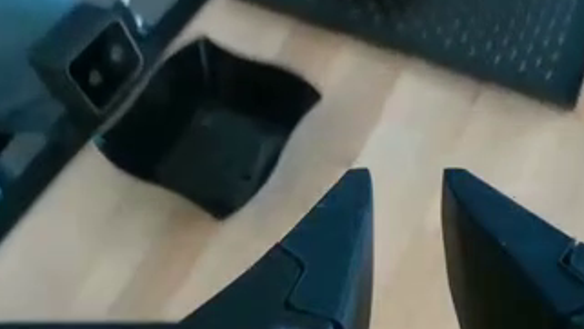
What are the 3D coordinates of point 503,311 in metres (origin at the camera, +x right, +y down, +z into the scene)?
(0.027, 0.019, 0.075)

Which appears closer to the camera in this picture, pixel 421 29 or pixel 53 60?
pixel 53 60

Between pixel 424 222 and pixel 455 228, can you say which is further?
pixel 424 222

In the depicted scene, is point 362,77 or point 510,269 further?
point 362,77

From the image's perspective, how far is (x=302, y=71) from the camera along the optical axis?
0.356 m

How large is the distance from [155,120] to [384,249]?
0.140 meters

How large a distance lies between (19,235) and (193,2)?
174 mm

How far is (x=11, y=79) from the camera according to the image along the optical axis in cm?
64.7

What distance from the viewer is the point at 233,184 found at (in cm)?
31.9

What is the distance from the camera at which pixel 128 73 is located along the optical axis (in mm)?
346

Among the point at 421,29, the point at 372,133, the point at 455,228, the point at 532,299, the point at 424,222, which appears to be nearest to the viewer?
the point at 532,299

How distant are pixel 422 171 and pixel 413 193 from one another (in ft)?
0.045

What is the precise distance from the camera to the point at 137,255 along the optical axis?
307mm

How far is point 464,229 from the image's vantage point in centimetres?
8.9

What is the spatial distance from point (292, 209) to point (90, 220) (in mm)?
103

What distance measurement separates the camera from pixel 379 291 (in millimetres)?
283

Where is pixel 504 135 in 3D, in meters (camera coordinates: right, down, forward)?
(0.118, -0.016, 0.316)

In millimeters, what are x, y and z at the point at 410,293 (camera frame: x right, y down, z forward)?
(56, 60, 281)

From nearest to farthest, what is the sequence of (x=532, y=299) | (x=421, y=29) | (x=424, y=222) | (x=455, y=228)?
1. (x=532, y=299)
2. (x=455, y=228)
3. (x=424, y=222)
4. (x=421, y=29)

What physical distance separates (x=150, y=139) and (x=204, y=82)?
4.5cm

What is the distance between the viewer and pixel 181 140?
33.9 centimetres

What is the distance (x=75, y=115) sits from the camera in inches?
13.49

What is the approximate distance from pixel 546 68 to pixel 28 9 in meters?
0.546
